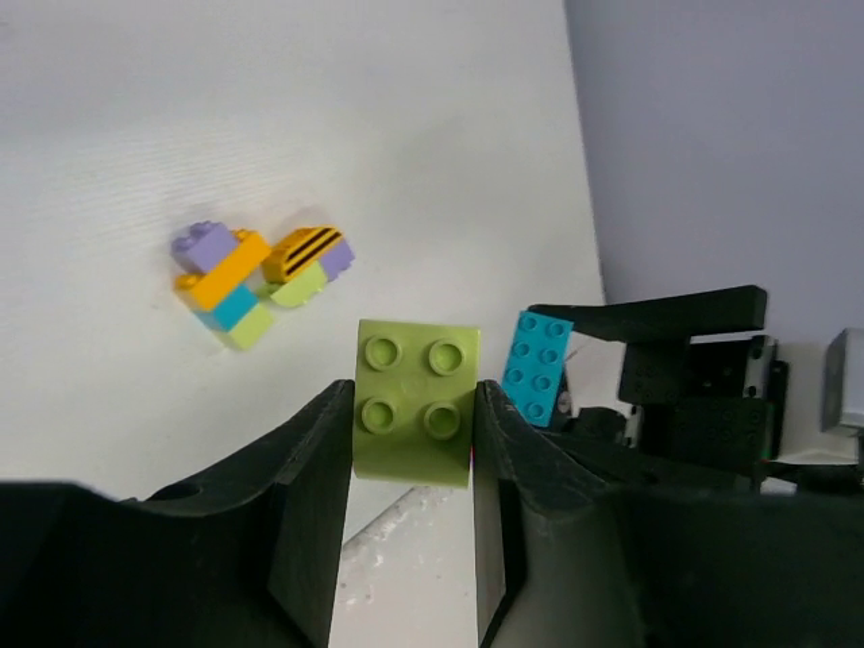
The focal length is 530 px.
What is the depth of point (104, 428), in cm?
33.3
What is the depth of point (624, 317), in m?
0.293
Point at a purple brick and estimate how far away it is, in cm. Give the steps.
Location: (199, 250)
Edges: (181, 265), (225, 226)
Apparent span = sqrt((225 - 181)^2 + (265 - 226)^2) = 59 px
Physical span: about 3.8 cm
Depth = focal length * physical span / apparent span = 530 * 3.8 / 59 = 34.1 cm
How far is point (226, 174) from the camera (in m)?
0.376
